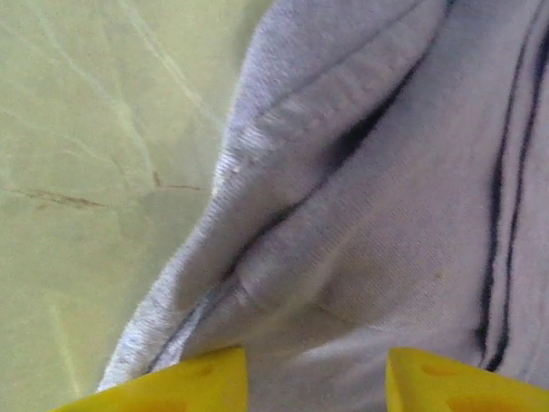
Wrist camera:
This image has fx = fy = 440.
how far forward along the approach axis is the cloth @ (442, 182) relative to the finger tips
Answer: 2.4 cm
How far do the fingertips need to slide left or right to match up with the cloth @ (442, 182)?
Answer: 2.9 cm right
